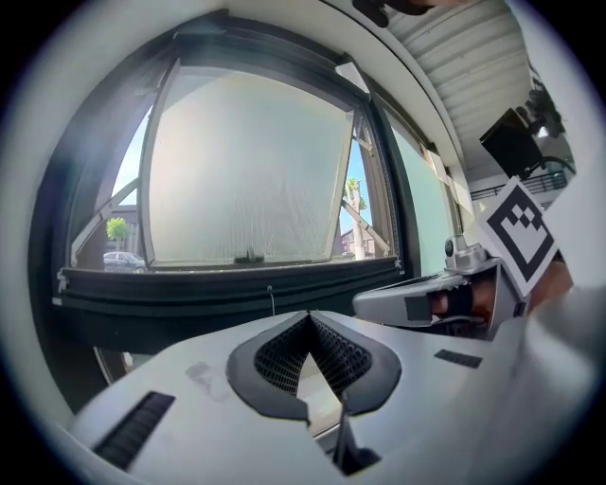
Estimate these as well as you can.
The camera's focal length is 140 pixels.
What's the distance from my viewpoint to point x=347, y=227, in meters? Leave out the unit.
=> 0.626
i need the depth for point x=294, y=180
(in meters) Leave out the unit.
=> 0.561
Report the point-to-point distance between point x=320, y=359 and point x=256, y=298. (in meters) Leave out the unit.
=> 0.137
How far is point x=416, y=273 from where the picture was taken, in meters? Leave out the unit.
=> 0.385
